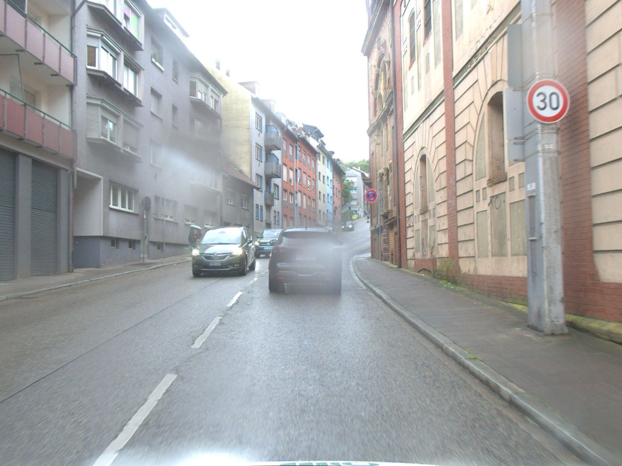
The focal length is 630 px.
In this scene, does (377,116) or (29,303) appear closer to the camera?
(29,303)

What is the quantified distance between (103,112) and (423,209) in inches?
576

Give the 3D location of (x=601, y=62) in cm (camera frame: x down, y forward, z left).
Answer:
(-216, 842, -386)

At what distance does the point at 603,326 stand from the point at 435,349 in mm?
2189

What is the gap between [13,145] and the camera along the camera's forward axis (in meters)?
19.5

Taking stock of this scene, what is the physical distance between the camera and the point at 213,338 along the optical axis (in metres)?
8.99

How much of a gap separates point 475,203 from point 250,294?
5561 mm

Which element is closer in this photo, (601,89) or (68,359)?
(68,359)

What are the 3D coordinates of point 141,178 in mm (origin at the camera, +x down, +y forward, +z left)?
(-2708, 32190, 8738)

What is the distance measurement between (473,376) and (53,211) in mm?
19566

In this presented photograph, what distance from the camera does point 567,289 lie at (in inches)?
375

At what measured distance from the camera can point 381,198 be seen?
2843 cm

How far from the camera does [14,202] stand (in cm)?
1983

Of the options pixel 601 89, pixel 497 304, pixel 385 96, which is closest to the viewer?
pixel 601 89

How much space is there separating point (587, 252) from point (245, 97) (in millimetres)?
50696

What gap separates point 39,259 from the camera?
70.4 ft

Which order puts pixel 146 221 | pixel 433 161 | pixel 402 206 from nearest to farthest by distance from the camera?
pixel 433 161, pixel 402 206, pixel 146 221

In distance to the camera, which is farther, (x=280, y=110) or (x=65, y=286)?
(x=280, y=110)

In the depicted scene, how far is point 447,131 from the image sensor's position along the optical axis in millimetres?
16617

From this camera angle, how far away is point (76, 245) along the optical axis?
2714cm

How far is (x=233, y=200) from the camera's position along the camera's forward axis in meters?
51.5

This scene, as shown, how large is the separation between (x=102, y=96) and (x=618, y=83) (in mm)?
23371

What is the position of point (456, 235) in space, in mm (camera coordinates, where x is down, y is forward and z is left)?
(71, 15895, -3653)
